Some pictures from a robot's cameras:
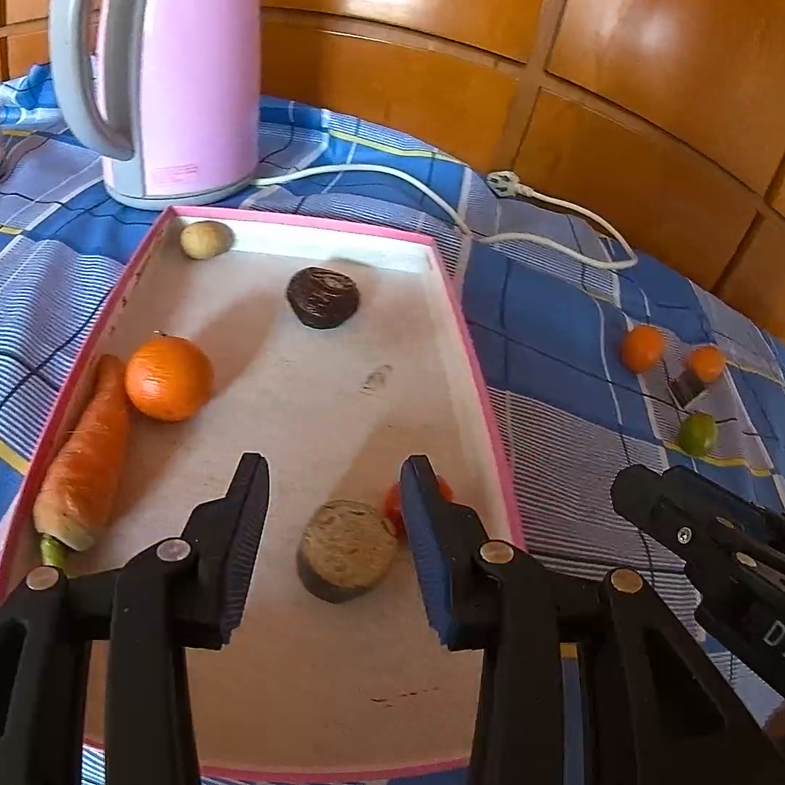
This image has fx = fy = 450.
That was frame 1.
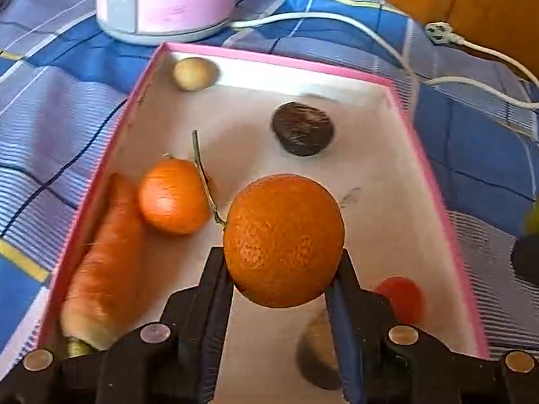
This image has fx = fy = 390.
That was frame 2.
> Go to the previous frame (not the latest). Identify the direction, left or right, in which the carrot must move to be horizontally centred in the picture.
right
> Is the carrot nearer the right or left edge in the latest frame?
left
